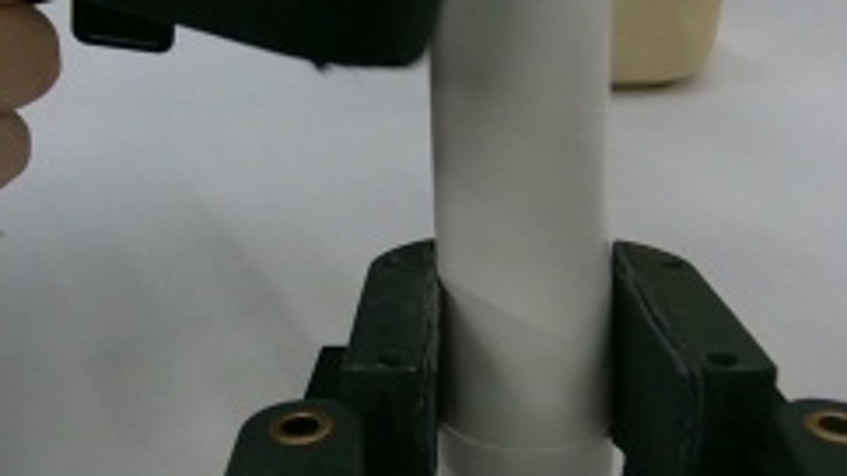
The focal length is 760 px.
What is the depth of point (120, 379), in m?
0.200
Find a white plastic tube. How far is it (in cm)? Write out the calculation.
Pixel: (519, 54)
Opposite edges: (439, 204), (603, 204)
Size in pixels = 603 − 439 = 164 px
Real size ≈ 1.7 cm
Depth = focal length × real size / size in pixels = 760 × 1.7 / 164 = 7.9 cm
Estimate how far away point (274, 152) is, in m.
0.283
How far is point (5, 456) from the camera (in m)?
0.183
